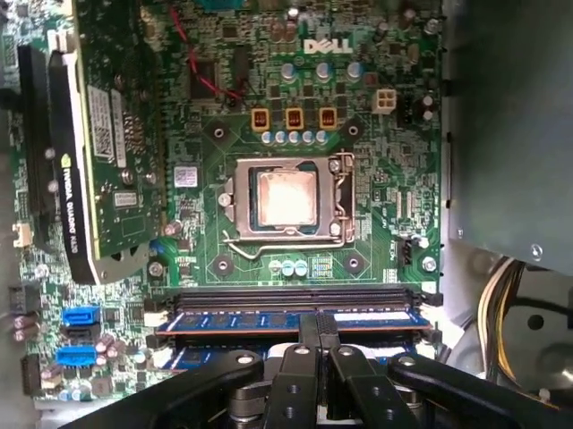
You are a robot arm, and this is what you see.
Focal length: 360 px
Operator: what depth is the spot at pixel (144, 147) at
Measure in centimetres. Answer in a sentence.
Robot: Looking through the camera, the spot at pixel (144, 147) is about 17.3 cm away.
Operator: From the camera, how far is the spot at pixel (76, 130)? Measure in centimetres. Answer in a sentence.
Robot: The spot at pixel (76, 130) appears at a camera distance of 12.9 cm.
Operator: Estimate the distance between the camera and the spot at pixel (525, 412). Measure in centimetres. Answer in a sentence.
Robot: Looking through the camera, the spot at pixel (525, 412) is about 7.9 cm away.
